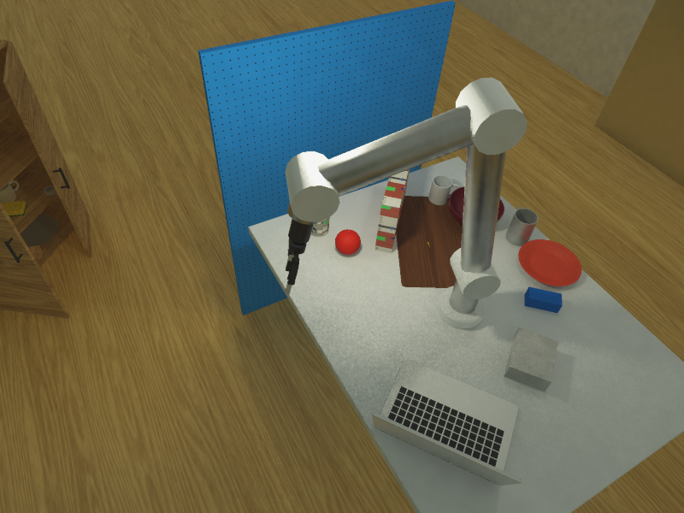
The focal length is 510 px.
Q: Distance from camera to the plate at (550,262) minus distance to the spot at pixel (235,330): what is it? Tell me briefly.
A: Roughly -2.2 feet.
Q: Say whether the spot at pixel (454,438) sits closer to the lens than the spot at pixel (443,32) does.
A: yes
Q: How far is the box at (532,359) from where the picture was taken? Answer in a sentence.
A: It's 4.3 feet away.
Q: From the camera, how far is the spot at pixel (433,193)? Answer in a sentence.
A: The depth is 5.7 feet.
